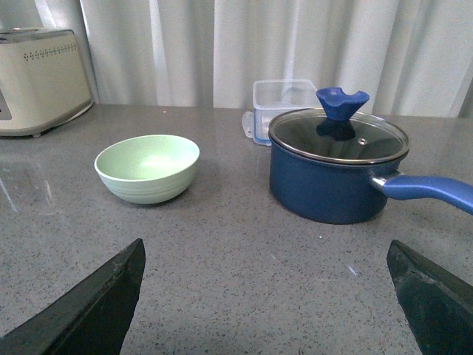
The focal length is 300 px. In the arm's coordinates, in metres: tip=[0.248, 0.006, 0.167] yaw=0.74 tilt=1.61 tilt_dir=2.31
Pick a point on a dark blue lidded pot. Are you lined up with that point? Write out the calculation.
Dark blue lidded pot: pixel (336, 166)
Spot straight below the gripper: below the picture
Error right in the picture ≈ 0.093 m
Error up in the picture ≈ 0.200 m
Picture right, in the arm's axes = (cos(yaw), sin(yaw)) = (cos(0.74), sin(0.74)) = (0.738, 0.674)
Picture up, in the arm's axes = (-sin(yaw), cos(yaw)) = (-0.674, 0.738)
Move = error right × picture right + error up × picture up = 0.093 × (0.738, 0.674) + 0.200 × (-0.674, 0.738) = (-0.066, 0.210) m
Target = tip + move = (0.248, 0.006) + (-0.066, 0.210) = (0.182, 0.216) m
Length of the move = √((-0.066)² + 0.210²) = 0.220 m
Lined up (within 0.02 m)? 0.220 ≥ 0.02, so no
